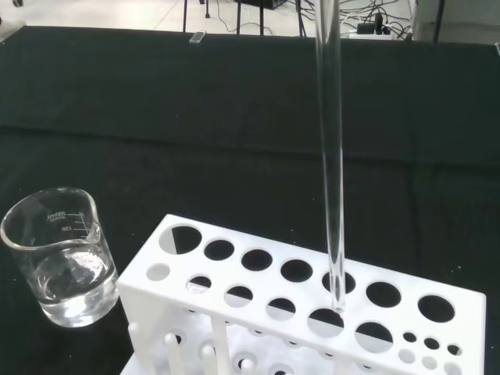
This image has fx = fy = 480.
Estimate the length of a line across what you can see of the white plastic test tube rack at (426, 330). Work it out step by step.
Actual span ≈ 23.5 cm
Opposite edges: (120, 294), (483, 294)
Span in the image = 483 - 120 = 363 px
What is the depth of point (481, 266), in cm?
43.2
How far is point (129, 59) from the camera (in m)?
0.786
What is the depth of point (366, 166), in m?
0.547
